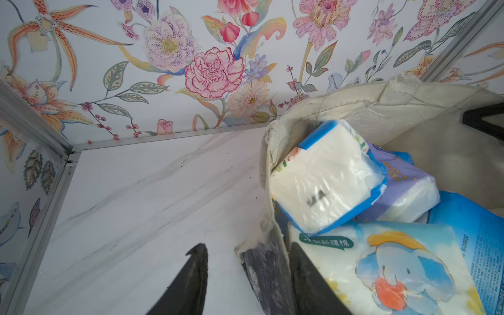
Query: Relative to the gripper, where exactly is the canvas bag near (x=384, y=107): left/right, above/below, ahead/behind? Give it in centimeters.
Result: right 16, up 4, forward 14
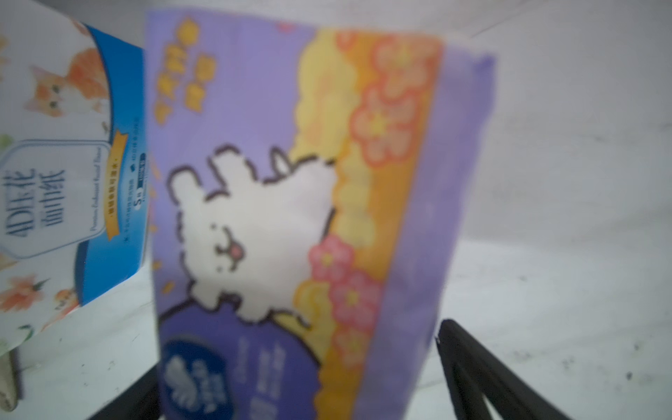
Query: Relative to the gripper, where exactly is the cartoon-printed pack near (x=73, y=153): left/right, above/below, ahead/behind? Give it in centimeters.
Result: left 11, up 6, forward 3
